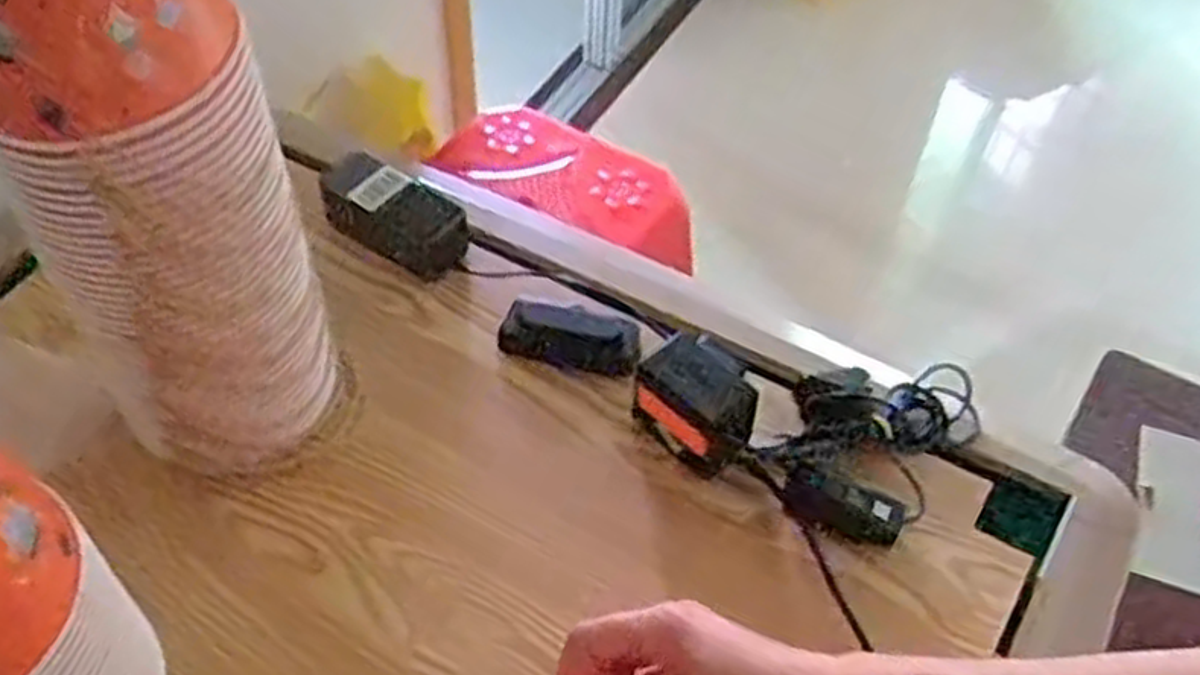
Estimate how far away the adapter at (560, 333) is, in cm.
81.8
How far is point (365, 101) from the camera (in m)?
1.312
